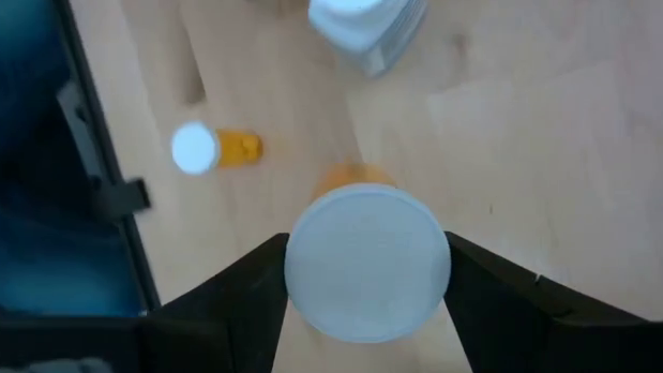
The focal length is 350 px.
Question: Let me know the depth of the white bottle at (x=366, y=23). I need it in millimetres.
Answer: 136 mm

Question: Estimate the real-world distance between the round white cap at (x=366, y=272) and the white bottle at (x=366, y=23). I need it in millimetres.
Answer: 99 mm

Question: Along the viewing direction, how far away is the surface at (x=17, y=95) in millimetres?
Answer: 280 mm

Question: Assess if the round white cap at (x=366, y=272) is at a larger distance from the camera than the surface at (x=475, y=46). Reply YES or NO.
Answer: NO

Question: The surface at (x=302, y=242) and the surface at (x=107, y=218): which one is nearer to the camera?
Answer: the surface at (x=302, y=242)

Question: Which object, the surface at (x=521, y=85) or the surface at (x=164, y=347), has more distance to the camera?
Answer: the surface at (x=521, y=85)

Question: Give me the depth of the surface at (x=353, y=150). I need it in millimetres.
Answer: 215 mm

